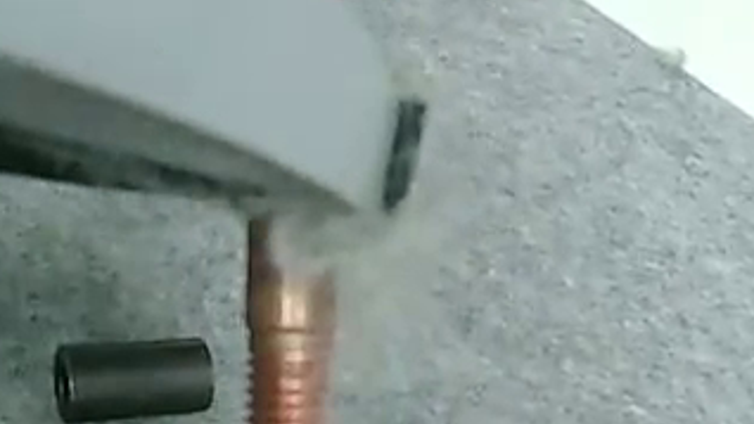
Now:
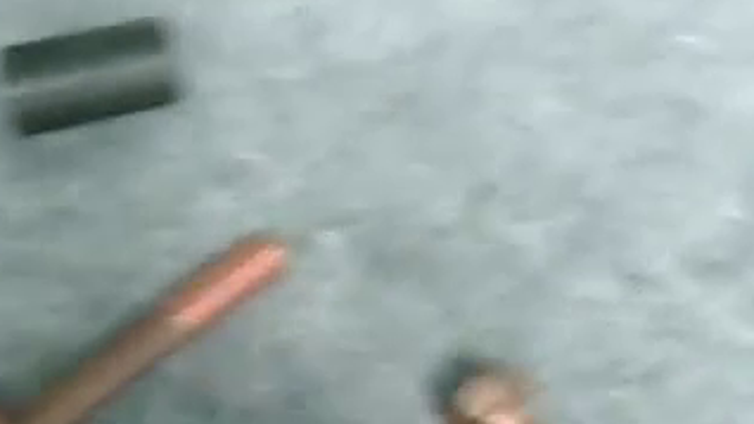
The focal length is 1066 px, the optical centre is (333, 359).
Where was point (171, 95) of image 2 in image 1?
[205, 405]
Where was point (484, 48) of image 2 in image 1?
[466, 398]
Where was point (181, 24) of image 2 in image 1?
[215, 348]
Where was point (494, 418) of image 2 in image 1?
out of view
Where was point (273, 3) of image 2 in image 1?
hidden
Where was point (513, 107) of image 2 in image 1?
out of view
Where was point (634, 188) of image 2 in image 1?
out of view
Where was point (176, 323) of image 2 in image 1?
out of view
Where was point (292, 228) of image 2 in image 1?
out of view
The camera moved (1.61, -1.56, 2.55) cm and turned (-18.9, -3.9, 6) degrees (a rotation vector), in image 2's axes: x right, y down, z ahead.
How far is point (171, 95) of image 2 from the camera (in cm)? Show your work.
Same point in image 1: (205, 405)
Lens distortion: small
Without the rotation = (205, 405) rotated by (18.9, 3.9, -6) degrees = (262, 56)
Parallax in x = 262 − 171 = 91 px
Pixels from centre = 262 − 333 = -71 px
Depth = (focal length × move right − pixels from centre × move ahead) ÷ parallax = (1066 × 1.61 − (-71) × 2.55) ÷ 91 = (1716.26 − (-181.05)) ÷ 91 = 1897.31 ÷ 91 = 20.8 cm
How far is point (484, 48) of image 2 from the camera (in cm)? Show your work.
Same point in image 1: (466, 398)
Lens distortion: small
Without the rotation = (466, 398) rotated by (18.9, 3.9, -6) degrees = (533, 17)
Parallax in x = 533 − 484 = 49 px
Pixels from centre = 533 − 333 = 200 px
Depth = (focal length × move right − pixels from centre × move ahead) ÷ parallax = (1066 × 1.61 − 200 × 2.55) ÷ 49 = (1716.26 − 510) ÷ 49 = 1206.26 ÷ 49 = 24.6 cm
